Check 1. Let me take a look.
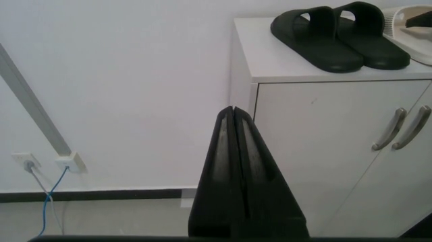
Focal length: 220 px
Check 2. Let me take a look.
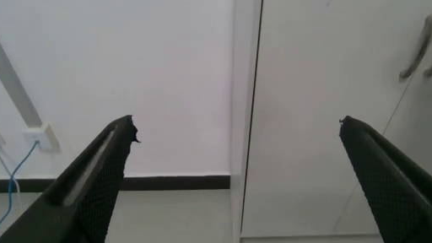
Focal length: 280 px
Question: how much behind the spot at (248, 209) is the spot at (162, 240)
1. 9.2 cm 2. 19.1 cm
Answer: 2.

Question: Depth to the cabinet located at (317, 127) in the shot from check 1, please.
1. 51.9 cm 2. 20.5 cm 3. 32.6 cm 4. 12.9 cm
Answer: 3.

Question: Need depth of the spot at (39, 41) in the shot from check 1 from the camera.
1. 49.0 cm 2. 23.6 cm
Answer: 1.

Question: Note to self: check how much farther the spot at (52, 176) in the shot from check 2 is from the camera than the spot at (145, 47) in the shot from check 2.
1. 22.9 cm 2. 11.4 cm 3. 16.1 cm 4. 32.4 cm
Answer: 1.

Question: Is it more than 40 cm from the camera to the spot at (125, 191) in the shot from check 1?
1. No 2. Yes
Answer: 2.

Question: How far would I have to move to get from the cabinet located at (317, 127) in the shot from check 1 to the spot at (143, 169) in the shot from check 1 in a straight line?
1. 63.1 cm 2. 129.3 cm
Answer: 1.

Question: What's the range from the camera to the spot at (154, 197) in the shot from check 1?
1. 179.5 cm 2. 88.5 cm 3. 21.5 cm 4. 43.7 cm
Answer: 2.

